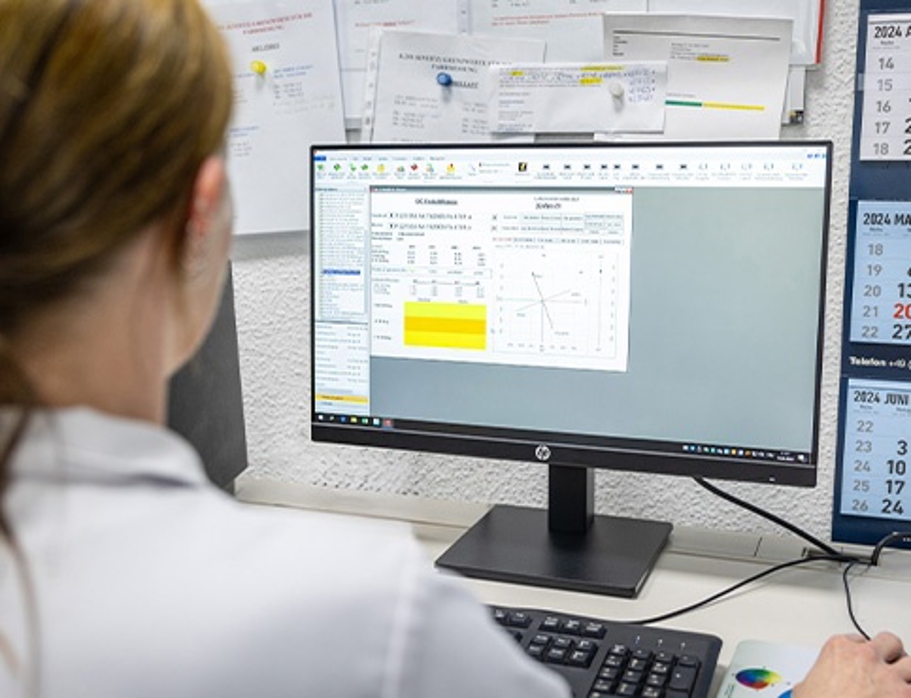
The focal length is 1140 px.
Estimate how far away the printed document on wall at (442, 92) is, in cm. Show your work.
Edge pixels: (369, 49), (543, 61)
Physical size ≈ 18.5 cm
Size in the image = √((543 - 369)² + (61 - 49)²) = 174 px
Distance from the camera = focal length · physical size / size in the image = 1140 · 18.5 / 174 = 121.2 cm
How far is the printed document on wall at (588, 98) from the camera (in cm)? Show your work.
Edge pixels: (487, 98), (666, 98)
Physical size ≈ 18.0 cm
Size in the image = 666 - 487 = 179 px
Distance from the camera = focal length · physical size / size in the image = 1140 · 18.0 / 179 = 114.6 cm
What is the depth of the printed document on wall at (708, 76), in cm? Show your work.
Edge pixels: (603, 53), (790, 57)
Physical size ≈ 18.1 cm
Size in the image = √((790 - 603)² + (57 - 53)²) = 187 px
Distance from the camera = focal length · physical size / size in the image = 1140 · 18.1 / 187 = 110.3 cm
